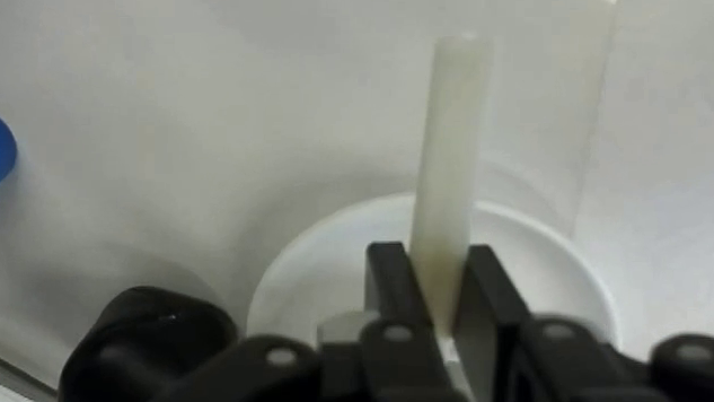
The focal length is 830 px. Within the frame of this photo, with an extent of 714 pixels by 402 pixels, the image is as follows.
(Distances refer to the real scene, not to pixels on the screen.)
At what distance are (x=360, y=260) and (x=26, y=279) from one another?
0.128m

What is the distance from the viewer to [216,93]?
0.257m

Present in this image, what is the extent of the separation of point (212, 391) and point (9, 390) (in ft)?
0.781

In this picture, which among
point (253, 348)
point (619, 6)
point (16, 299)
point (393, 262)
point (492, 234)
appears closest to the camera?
point (253, 348)

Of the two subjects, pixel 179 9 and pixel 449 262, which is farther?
pixel 179 9

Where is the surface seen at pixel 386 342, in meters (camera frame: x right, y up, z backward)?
(0.004, -0.021, -0.126)

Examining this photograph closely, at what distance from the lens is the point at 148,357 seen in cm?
26.3

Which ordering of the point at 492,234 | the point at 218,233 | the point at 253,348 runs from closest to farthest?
1. the point at 253,348
2. the point at 492,234
3. the point at 218,233

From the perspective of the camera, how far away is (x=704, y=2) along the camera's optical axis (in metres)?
0.234

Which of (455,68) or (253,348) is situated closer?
(253,348)

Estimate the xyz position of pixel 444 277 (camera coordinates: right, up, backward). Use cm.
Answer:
(1.7, -1.5, -16.7)

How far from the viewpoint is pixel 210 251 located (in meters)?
0.286

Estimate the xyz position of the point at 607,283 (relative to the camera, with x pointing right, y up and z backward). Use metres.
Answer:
(0.082, -0.027, -0.280)

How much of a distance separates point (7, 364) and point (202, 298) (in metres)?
0.092

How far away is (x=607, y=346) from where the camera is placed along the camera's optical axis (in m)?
0.129

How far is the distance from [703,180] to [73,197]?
203mm

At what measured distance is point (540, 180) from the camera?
0.264 m

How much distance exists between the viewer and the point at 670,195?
264 mm

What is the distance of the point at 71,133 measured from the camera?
26.8cm

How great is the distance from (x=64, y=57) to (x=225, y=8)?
55 mm

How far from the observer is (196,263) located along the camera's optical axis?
289 mm

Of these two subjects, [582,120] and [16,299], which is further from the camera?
[16,299]

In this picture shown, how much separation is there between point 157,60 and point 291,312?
92 mm
